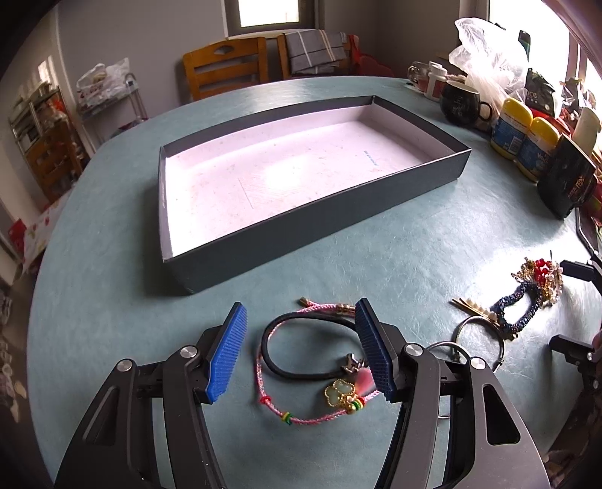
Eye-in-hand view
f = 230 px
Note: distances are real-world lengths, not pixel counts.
Distance of the spot at pixel (356, 90) relative to the spot at pixel (427, 75)?
=> 21.1 cm
Distance of the spot at pixel (193, 419) relative to the spot at pixel (366, 368)?
=> 9.2 cm
Distance of the spot at pixel (168, 334) relative to the spot at pixel (251, 342)?
=> 5.8 cm
Of the spot at pixel (427, 75) and the spot at pixel (168, 334), which is a longer way from the camera?
=> the spot at pixel (427, 75)
What's the distance from my viewpoint to the spot at pixel (366, 368)?
=> 10.8 cm
Is the camera more than 7.4 cm away from the spot at pixel (117, 288)?
=> yes
Of the spot at pixel (356, 90) and the spot at pixel (251, 342), which is a longer way from the camera?
=> the spot at pixel (356, 90)
Work out how far the spot at pixel (193, 419) is from the camera's viewpoint.
=> 4.5 cm
